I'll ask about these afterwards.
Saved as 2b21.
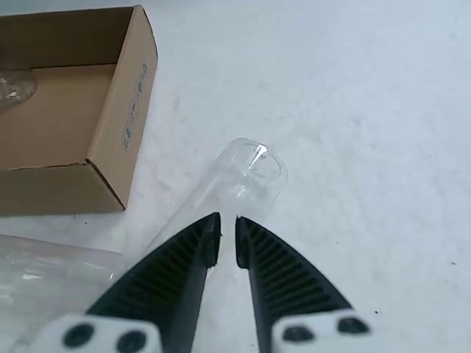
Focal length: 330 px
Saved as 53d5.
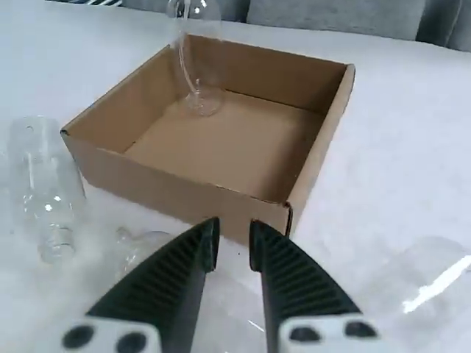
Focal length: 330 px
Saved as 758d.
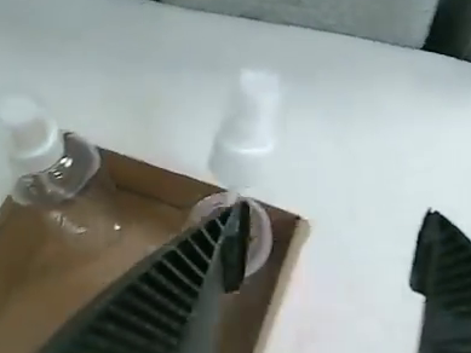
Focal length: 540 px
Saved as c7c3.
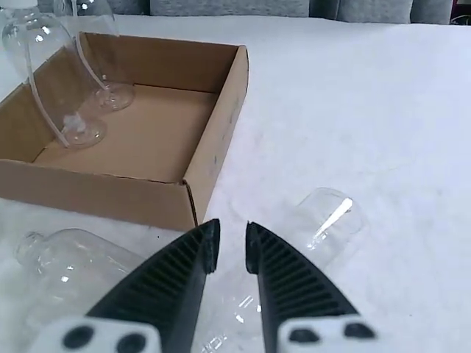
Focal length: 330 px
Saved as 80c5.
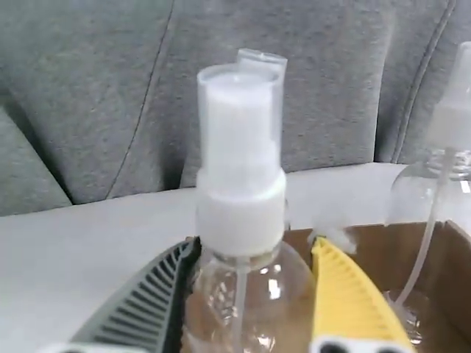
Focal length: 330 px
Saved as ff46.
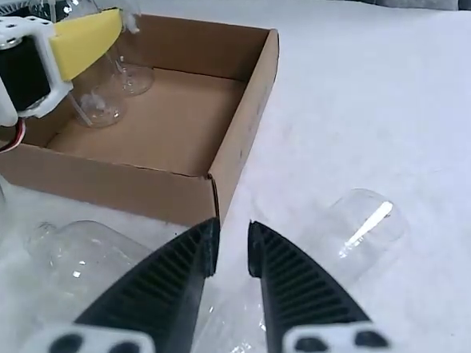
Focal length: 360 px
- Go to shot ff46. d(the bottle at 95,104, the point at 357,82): 227 mm.
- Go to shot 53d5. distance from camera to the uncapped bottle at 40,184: 248 mm.
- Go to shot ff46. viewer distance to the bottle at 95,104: 304 mm.
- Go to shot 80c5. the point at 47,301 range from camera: 255 mm.
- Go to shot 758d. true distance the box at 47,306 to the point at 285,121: 178 mm.
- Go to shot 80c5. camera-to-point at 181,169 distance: 370 mm.
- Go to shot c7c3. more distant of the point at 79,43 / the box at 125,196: The point at 79,43.
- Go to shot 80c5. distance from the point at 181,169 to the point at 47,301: 176 mm.
